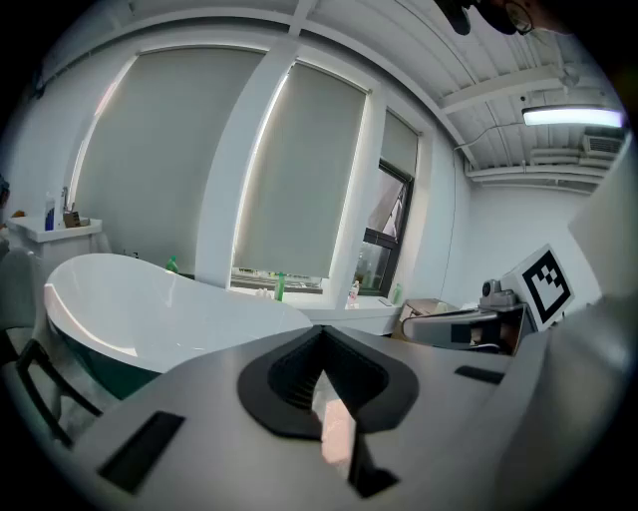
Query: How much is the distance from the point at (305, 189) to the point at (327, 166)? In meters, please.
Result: Approx. 0.269 meters.
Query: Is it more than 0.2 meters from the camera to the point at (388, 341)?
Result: No.
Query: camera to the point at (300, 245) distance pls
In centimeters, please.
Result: Approx. 112.5 centimeters.
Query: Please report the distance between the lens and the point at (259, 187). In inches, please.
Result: Approx. 37.0 inches.
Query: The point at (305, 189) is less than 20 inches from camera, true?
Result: No.
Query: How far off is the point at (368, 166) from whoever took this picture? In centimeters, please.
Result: Approx. 101.4 centimeters.
